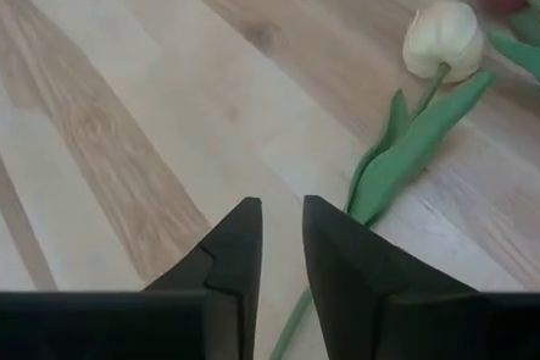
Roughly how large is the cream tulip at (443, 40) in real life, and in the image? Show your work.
Real span ≈ 4.0 cm
Edges: (443, 1), (443, 83)
Span in pixels = 83 - 1 = 82 px
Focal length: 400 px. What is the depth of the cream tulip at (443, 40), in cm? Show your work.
Distance from the camera = focal length × real span / span in pixels = 400 × 4.0 / 82 = 19.5 cm
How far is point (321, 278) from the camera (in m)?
0.09
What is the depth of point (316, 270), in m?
0.09
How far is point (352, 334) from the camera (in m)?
0.07
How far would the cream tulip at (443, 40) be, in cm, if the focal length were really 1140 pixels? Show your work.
Distance from the camera = focal length × real span / span in pixels = 1140 × 4.0 / 82 = 55.6 cm
